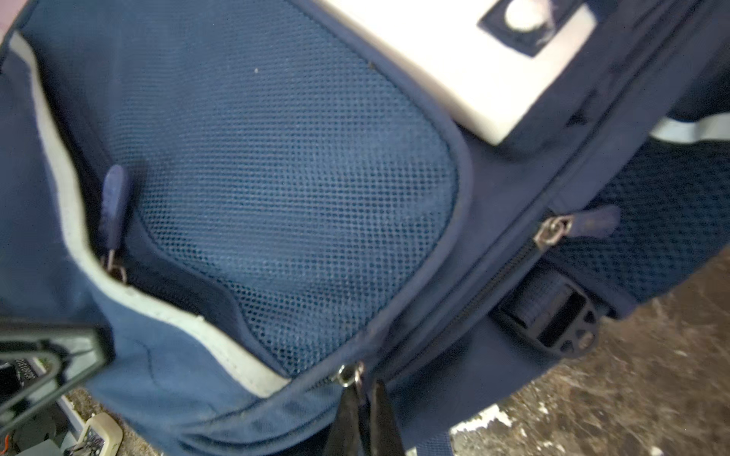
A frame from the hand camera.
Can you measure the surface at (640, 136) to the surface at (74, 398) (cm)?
approx 49.2cm
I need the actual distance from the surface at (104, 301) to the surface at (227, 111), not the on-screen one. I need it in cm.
My estimate is 7.6cm.
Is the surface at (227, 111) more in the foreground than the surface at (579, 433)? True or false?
true
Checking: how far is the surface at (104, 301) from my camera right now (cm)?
Roughly 8.9cm.
